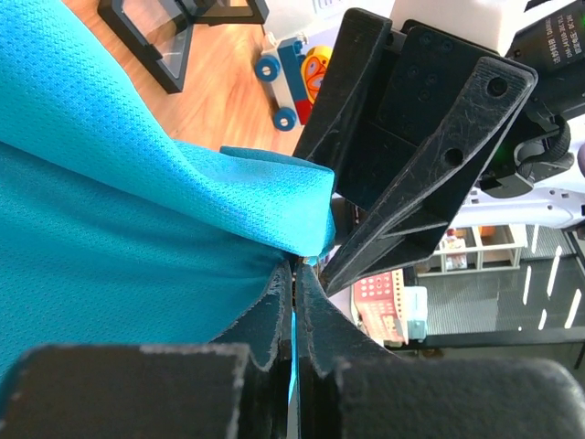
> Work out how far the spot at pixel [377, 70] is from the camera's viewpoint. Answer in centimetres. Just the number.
20
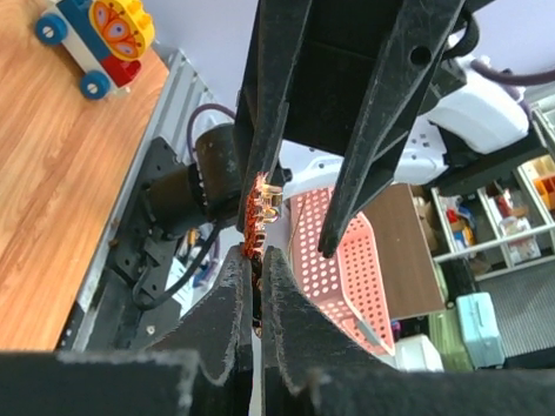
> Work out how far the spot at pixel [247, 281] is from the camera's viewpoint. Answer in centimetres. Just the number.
11
